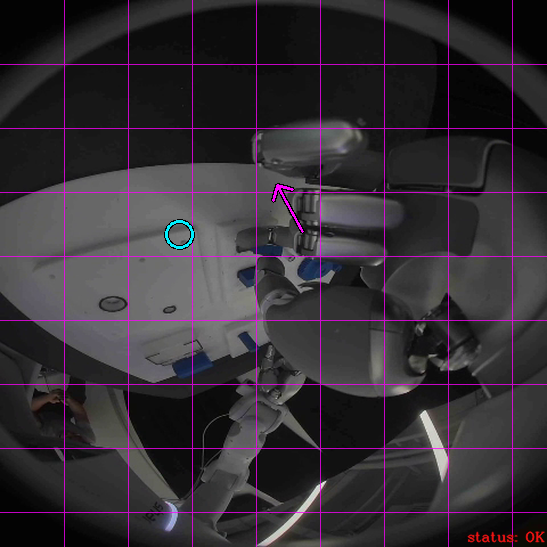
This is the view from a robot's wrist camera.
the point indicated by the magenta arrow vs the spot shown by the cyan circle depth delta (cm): 2.3
